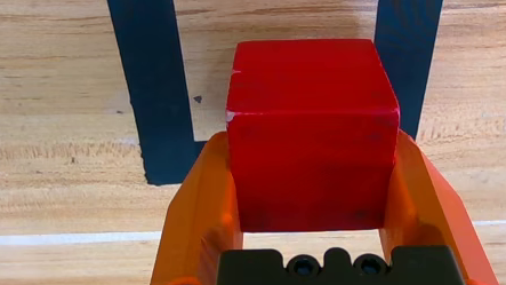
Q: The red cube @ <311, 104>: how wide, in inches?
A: 1.6 inches, roughly.
